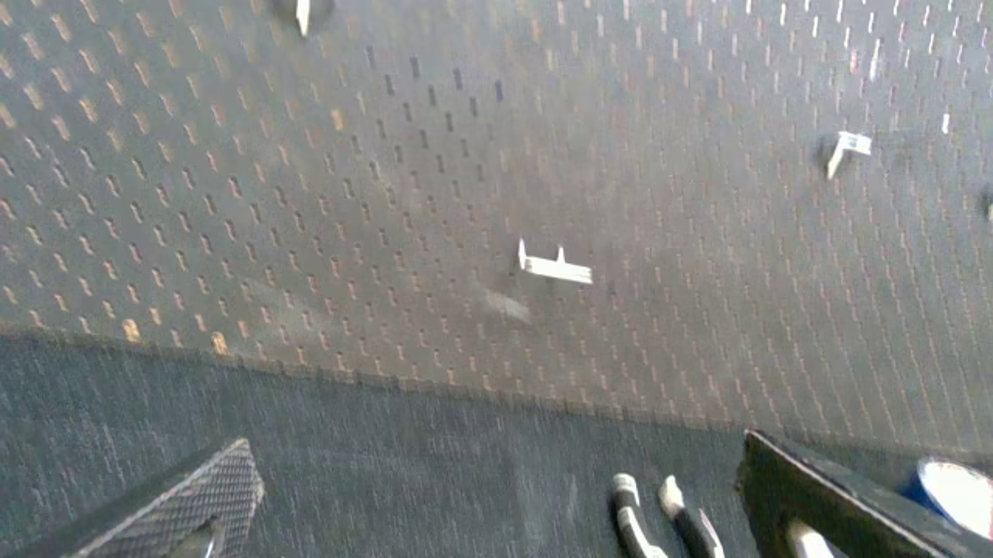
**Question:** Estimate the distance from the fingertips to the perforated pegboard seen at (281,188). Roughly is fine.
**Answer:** Around 10 in

